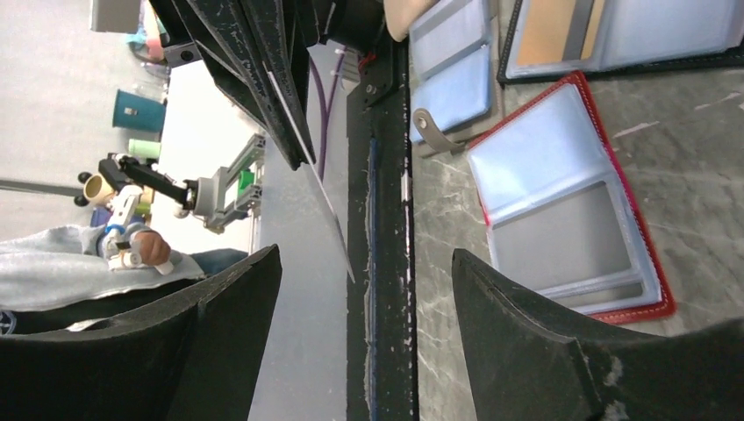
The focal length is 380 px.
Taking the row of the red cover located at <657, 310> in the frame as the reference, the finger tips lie above it.
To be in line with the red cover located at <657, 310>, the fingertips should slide 15.2 centimetres to the right.
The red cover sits 19.8 centimetres from the camera.
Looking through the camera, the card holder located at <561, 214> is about 23.9 centimetres away.
